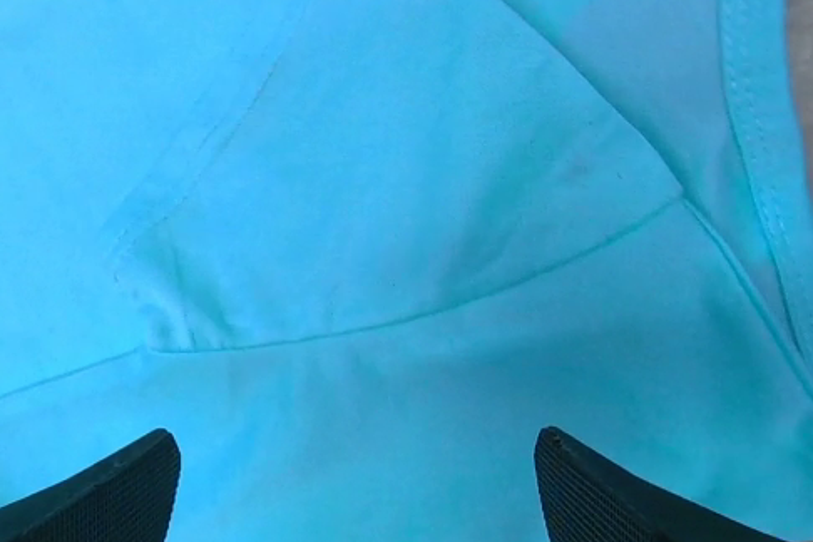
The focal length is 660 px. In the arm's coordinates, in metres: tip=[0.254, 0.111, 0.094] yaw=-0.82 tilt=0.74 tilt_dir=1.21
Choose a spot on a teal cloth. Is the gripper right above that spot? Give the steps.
Teal cloth: at (350, 219)
Spot straight below the gripper: (451, 364)
Gap right in the picture ≈ -0.035 m
Gap up in the picture ≈ 0.048 m
Picture right, in the arm's axes = (cos(yaw), sin(yaw)) = (cos(-0.82), sin(-0.82)) = (0.682, -0.731)
Picture up, in the arm's axes = (-sin(yaw), cos(yaw)) = (0.731, 0.682)
Move = gap right × picture right + gap up × picture up = -0.035 × (0.682, -0.731) + 0.048 × (0.731, 0.682) = (0.011, 0.058) m
Goal = tip + move = (0.254, 0.111) + (0.011, 0.058) = (0.265, 0.169) m
Length of the move = √(0.011² + 0.058²) = 0.059 m
Lined up (within 0.02 m)? 0.059 ≥ 0.02, so no
